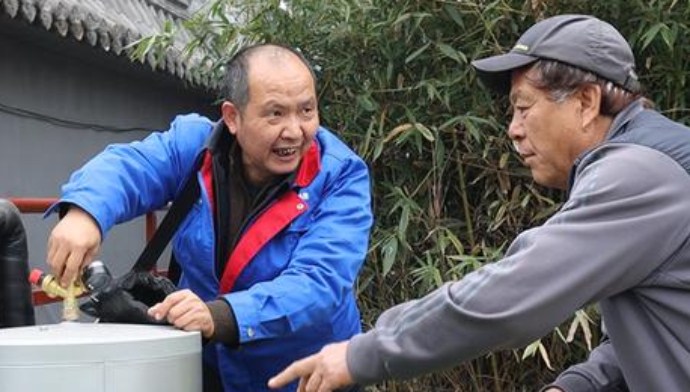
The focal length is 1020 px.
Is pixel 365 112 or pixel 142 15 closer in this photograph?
pixel 365 112

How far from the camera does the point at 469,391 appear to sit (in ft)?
15.0

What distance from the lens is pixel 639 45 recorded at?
13.3 feet

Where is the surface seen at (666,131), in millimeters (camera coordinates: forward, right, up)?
(2015, 625, 125)

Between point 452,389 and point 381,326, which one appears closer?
point 381,326

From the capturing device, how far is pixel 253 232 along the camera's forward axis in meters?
2.67

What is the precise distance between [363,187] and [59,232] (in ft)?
2.86

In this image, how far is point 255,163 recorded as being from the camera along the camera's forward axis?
2.74 meters

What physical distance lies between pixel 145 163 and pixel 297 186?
409 mm

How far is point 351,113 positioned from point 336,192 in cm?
189

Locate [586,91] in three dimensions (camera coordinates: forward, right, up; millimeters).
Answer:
(2162, 506, 220)

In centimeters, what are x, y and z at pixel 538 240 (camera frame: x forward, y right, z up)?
(192, 36, -8)

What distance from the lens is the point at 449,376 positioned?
14.9 ft

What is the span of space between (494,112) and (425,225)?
58cm

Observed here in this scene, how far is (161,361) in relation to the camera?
6.53 ft

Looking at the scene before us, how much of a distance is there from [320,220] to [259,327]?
1.32ft

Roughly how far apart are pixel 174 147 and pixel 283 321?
650 millimetres

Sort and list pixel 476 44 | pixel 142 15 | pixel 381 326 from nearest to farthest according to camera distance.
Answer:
pixel 381 326 < pixel 476 44 < pixel 142 15

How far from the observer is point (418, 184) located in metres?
4.54

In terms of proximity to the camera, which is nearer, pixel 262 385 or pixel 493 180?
pixel 262 385

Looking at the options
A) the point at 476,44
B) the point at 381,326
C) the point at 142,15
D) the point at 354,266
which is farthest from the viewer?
the point at 142,15

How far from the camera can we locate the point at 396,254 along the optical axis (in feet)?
14.3

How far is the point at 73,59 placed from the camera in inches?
244
